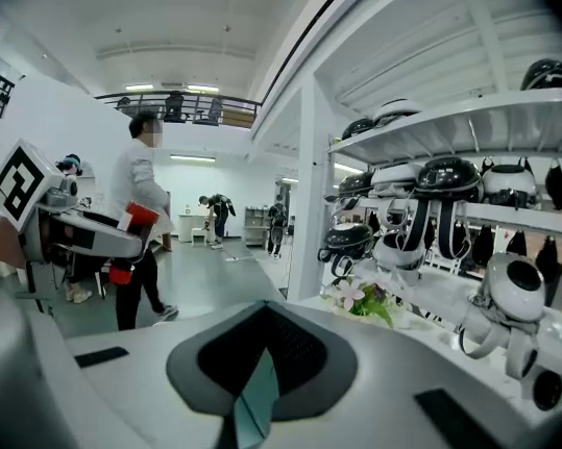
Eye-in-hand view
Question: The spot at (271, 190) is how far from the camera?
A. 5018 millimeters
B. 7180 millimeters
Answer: A

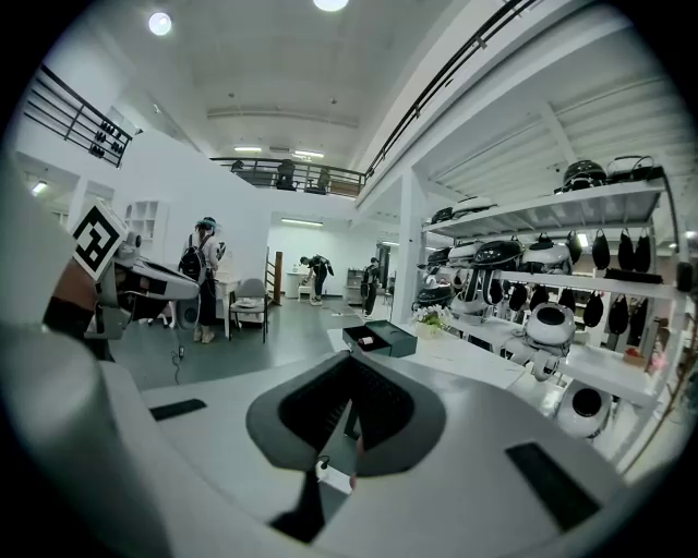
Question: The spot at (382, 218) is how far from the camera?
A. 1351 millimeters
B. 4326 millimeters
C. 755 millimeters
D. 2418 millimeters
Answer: B

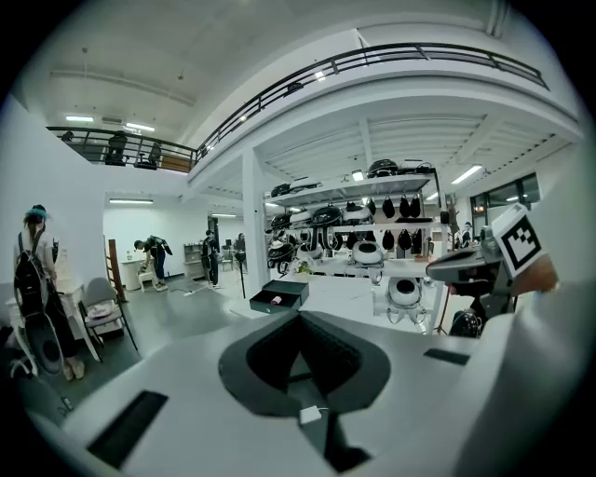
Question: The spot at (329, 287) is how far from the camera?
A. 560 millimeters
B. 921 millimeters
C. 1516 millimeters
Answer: B

